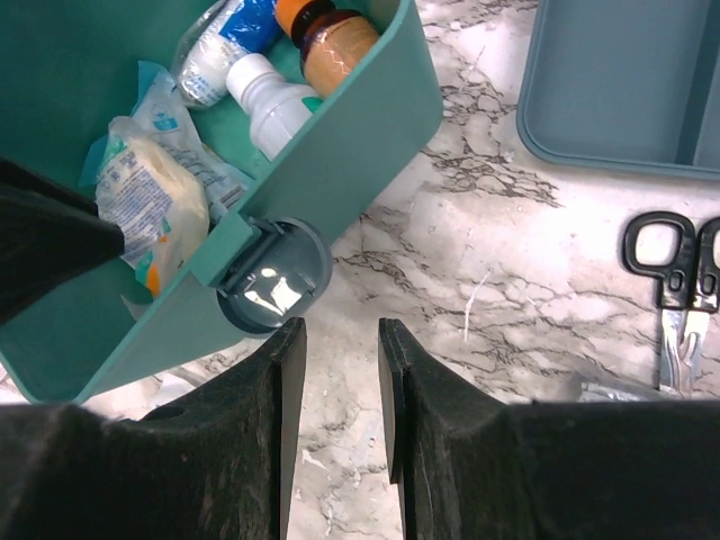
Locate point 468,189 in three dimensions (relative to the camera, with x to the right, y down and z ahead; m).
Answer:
(0.059, -0.045, 0.244)

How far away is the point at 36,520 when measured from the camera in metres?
0.029

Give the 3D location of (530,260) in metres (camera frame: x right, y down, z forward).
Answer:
(0.090, -0.006, 0.236)

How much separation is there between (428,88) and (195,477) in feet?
0.561

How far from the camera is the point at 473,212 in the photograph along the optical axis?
24.4cm

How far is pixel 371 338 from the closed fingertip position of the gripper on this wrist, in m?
0.116

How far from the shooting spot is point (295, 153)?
0.470 ft

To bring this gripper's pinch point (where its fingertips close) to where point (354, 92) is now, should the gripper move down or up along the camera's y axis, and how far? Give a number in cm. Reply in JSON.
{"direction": "up", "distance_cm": 7.5}

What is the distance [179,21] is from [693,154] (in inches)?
10.75

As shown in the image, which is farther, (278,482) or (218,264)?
(218,264)

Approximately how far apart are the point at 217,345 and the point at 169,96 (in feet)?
0.500

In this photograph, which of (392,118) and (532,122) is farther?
(532,122)

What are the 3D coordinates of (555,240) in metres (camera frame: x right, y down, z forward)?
(0.101, -0.017, 0.231)

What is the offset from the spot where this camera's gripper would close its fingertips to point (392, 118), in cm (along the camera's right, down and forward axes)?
(1.9, -8.0, 2.9)

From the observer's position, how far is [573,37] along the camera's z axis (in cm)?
22.3

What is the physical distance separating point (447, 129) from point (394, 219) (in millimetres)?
58

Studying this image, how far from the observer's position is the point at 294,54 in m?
0.264

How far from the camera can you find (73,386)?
196 mm

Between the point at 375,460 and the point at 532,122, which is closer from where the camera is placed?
the point at 532,122

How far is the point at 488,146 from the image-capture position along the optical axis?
240mm

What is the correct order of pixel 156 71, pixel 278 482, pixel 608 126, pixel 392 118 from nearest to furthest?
pixel 278 482 → pixel 392 118 → pixel 608 126 → pixel 156 71

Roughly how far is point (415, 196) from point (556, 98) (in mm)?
88

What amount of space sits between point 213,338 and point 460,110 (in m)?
0.179

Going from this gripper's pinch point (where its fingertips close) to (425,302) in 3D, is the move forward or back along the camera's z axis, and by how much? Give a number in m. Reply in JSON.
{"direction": "forward", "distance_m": 0.103}

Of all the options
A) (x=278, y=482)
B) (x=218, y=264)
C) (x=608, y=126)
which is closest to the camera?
(x=278, y=482)

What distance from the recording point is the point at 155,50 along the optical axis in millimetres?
252

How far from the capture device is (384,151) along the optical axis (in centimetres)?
20.3
